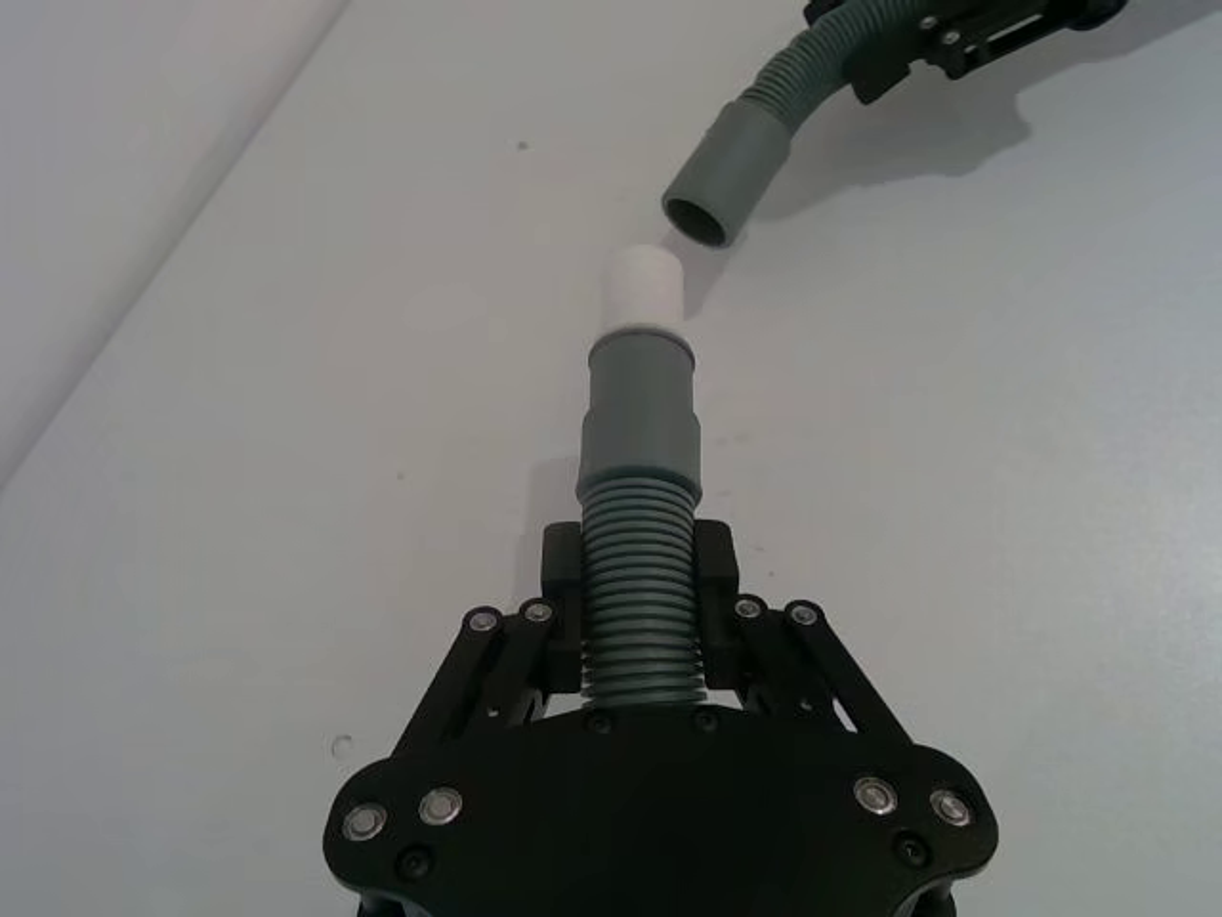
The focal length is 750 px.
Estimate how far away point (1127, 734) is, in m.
0.177
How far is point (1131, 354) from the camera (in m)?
0.228
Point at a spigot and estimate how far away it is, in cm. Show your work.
Position in the image: (644, 289)
Edges: (604, 290), (682, 290)
Size in the image = 682 − 604 = 78 px
Real size ≈ 1.8 cm
Depth = focal length × real size ÷ size in the image = 750 × 1.8 ÷ 78 = 17.3 cm
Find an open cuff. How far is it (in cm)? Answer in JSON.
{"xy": [726, 176], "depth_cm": 22.8}
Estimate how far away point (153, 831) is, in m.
0.192
